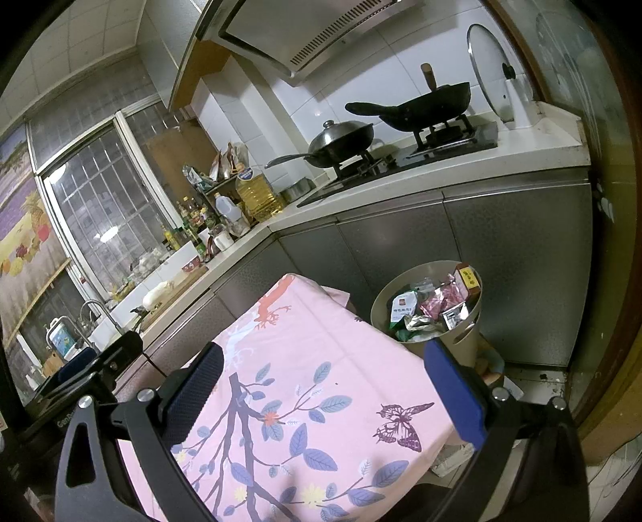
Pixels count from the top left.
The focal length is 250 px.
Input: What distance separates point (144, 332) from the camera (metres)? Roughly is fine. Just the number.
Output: 0.75
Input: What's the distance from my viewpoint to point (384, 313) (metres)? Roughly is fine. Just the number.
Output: 0.48
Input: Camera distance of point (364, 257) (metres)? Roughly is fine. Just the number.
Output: 0.81
